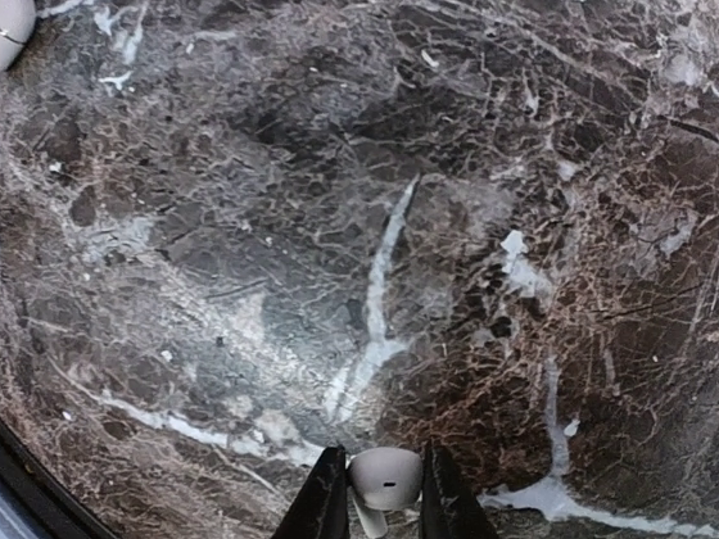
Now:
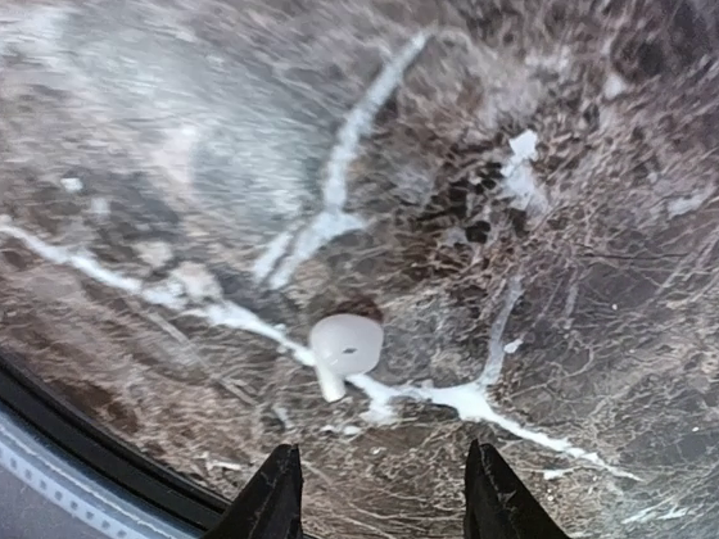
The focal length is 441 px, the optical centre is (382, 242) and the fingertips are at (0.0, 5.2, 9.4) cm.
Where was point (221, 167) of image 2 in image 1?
[285, 322]
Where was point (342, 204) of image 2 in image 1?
[384, 332]
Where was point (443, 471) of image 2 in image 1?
out of view
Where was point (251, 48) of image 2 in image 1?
[292, 225]
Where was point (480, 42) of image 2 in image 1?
[453, 176]
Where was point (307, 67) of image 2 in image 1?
[334, 231]
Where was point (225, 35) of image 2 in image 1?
[271, 220]
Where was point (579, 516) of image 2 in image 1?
out of view
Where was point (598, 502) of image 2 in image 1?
out of view
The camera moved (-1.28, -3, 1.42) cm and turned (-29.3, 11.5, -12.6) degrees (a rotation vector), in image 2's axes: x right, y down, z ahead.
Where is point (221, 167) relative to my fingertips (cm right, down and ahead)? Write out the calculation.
Same point in image 1: (285, 322)
Lens distortion: small
With the camera's turn undone = (285, 322) rotated by (29.3, -11.5, 12.6) degrees = (186, 50)
Parallax in y = 50 - 167 = -117 px
Pixels from centre = 50 - 242 = -192 px
Depth = (focal length * move down - pixels from centre * move ahead) / parallax = (441 * (-3) - (-192) * 1.42) / (-117) = (-1323 - (-272.64)) / (-117) = -1050.36 / (-117) = 9.0 cm
Right of the camera: about -3.5 cm
Down from the camera: about -1.6 cm
From the fingertips = (right, down, depth) - fingertips = (-3.5, -1.6, 9.0) - (0.0, 5.2, 9.4) = (-3.5, -6.8, -0.4) cm
Would closing now pinch that exact spot? no
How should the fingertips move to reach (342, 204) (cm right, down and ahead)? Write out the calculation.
Same point in image 1: (384, 332)
Lens distortion: small
With the camera's turn undone = (384, 332) rotated by (29.3, -11.5, 12.6) degrees = (297, 89)
Parallax in y = 89 - 204 = -115 px
Pixels from centre = 89 - 242 = -153 px
Depth = (focal length * move down - pixels from centre * move ahead) / parallax = (441 * (-3) - (-153) * 1.42) / (-115) = (-1323 - (-217.26)) / (-115) = -1105.74 / (-115) = 9.6 cm
Right of the camera = (x - centre x) * depth / focal length = (342 - 382) * 9.6 / 441 = -0.9 cm
Down from the camera = (y - centre y) * depth / focal length = (204 - 242) * 9.6 / 441 = -0.8 cm
From the fingertips = (right, down, depth) - fingertips = (-0.9, -0.8, 9.6) - (0.0, 5.2, 9.4) = (-0.9, -6.0, 0.2) cm
Would closing now pinch that exact spot? no
